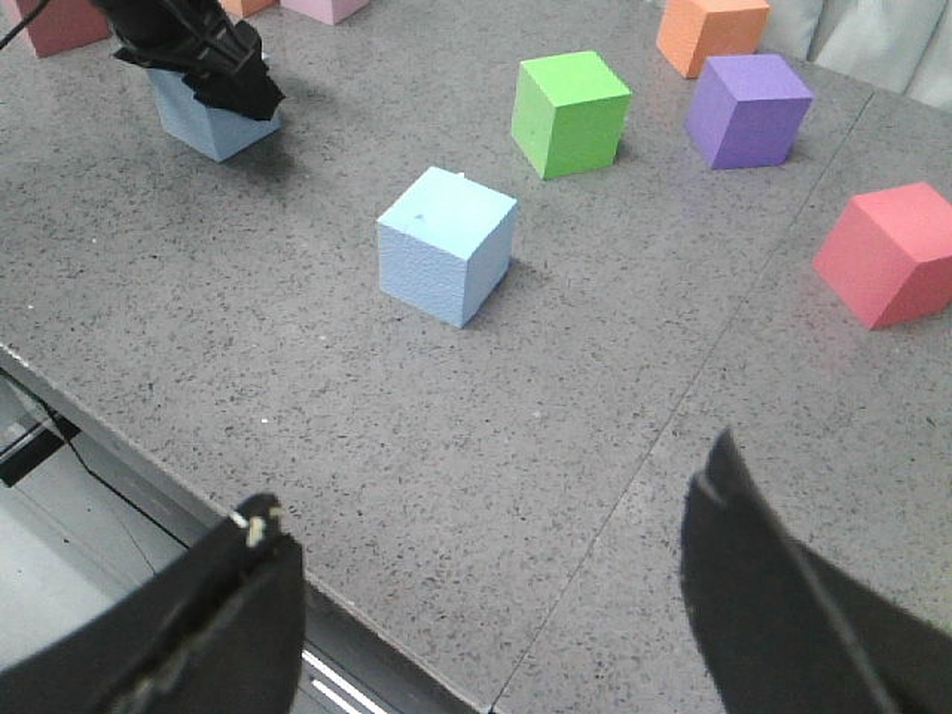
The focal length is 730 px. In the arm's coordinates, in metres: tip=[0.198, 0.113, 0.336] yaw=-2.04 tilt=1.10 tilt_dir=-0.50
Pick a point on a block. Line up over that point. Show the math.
Block: pixel (444, 234)
Spot straight below the gripper: below the image
Gap right in the image ≈ -0.011 m
Gap up in the image ≈ 0.263 m
Image right, in the arm's axes = (cos(yaw), sin(yaw)) = (cos(-2.04), sin(-2.04)) = (-0.452, -0.892)
Image up, in the arm's axes = (-sin(yaw), cos(yaw)) = (0.892, -0.452)
Move = gap right × image right + gap up × image up = -0.011 × (-0.452, -0.892) + 0.263 × (0.892, -0.452) = (0.240, -0.109) m
Target = tip + move = (0.198, 0.113) + (0.240, -0.109) = (0.438, 0.004) m
Distance to move = √(0.240² + (-0.109)²) = 0.264 m
Already lined up (within 0.02 m)? 0.264 ≥ 0.02, so no
